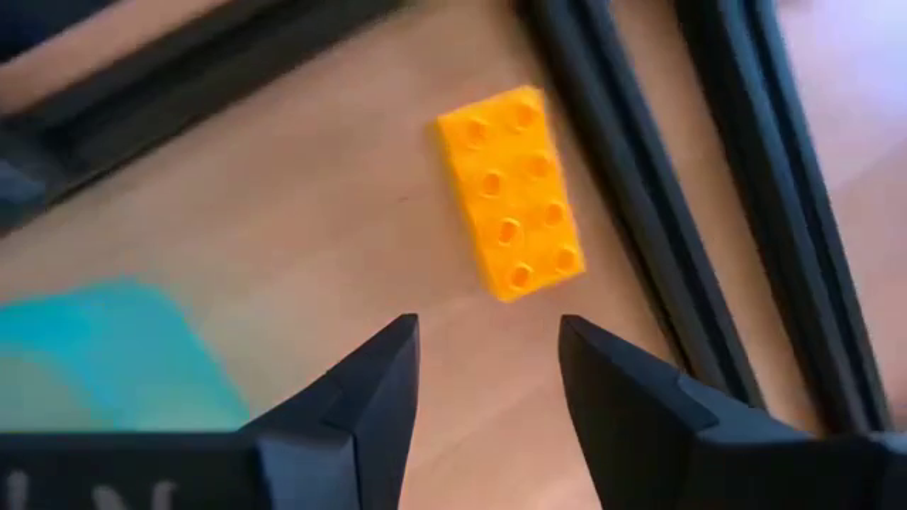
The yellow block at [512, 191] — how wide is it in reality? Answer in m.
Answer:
~0.034m
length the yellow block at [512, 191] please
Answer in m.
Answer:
~0.063m
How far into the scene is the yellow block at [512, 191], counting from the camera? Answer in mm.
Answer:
~144mm
